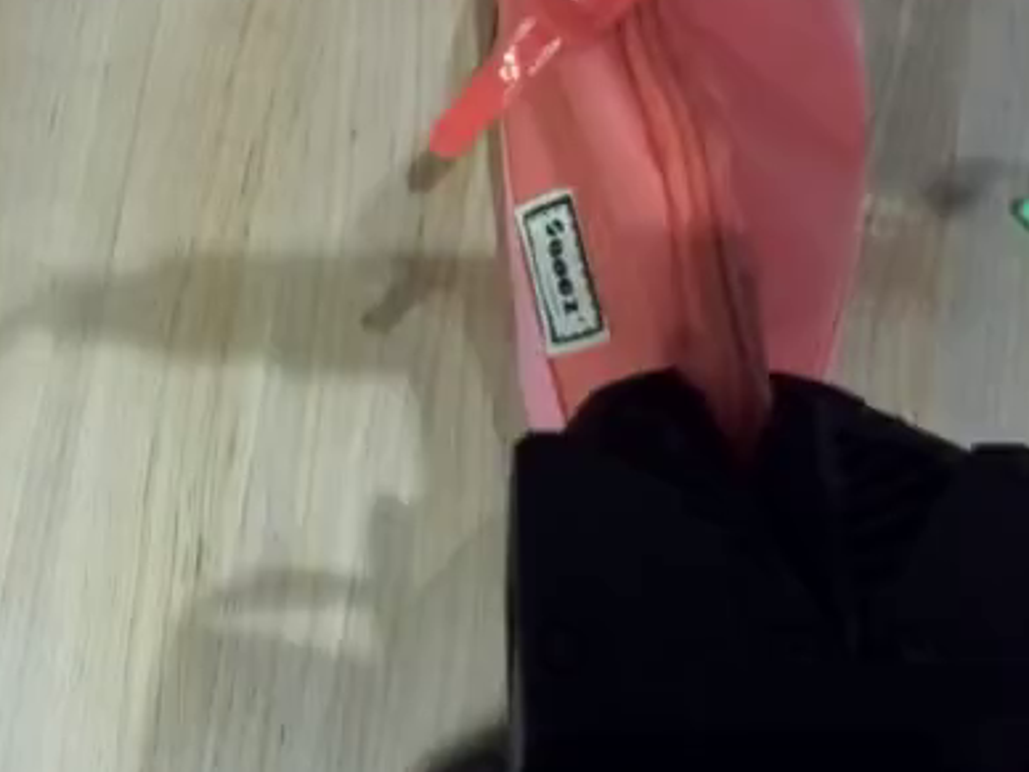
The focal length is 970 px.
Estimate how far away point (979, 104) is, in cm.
28.0
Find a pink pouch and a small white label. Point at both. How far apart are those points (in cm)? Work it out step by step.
Pink pouch: at (672, 75), depth ≈ 18.7 cm
Small white label: at (560, 274), depth ≈ 20.5 cm
Difference across the image ≈ 4.3 cm
Depth difference = 20.5 - 18.7 = 1.8 cm
Straight-line distance = √(difference across the image² + depth difference²) = √(4.3² + 1.8²) = 4.7 cm
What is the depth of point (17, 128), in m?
0.261
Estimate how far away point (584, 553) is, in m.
0.139
